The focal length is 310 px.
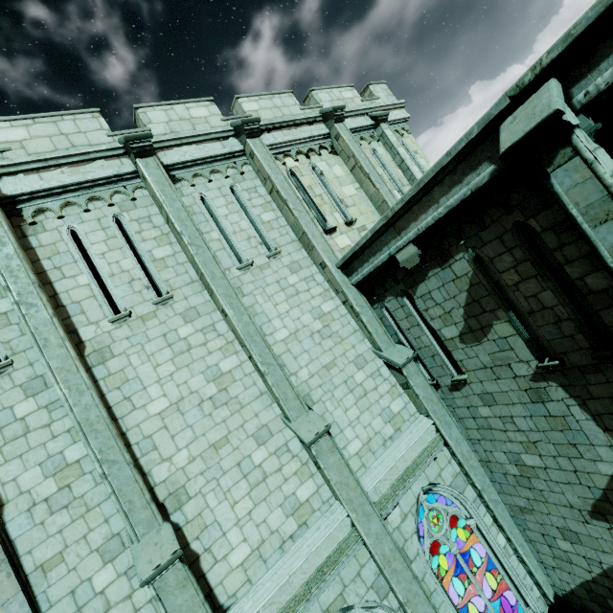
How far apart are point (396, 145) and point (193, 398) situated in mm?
11918

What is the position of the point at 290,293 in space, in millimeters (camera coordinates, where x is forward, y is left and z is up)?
(8539, 440, 360)

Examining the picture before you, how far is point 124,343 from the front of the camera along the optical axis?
262 inches

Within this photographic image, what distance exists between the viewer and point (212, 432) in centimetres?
653

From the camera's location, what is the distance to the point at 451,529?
7.89 meters

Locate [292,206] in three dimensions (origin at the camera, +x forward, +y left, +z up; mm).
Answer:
(8992, 407, 2937)

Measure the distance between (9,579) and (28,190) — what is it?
7189mm

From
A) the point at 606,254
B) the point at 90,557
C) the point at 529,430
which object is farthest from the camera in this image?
the point at 529,430

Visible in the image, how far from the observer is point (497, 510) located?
306 inches

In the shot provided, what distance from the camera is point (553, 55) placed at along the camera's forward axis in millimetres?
3766

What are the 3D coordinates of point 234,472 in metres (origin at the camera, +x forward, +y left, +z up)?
(6.37, 1.50, -3.45)

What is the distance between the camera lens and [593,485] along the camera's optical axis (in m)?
5.91

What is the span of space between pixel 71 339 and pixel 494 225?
27.9 feet

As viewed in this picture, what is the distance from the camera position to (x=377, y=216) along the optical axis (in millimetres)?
11047

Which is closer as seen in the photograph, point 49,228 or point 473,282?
point 473,282

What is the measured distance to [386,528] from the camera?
6562 mm

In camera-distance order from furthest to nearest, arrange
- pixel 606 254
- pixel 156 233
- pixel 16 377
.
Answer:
pixel 156 233 → pixel 16 377 → pixel 606 254

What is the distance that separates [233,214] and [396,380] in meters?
6.60

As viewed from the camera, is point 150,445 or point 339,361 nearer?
point 150,445

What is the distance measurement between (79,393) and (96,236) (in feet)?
12.1

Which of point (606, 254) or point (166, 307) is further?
point (166, 307)

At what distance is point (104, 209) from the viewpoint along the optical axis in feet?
24.6

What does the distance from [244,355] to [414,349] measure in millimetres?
4616
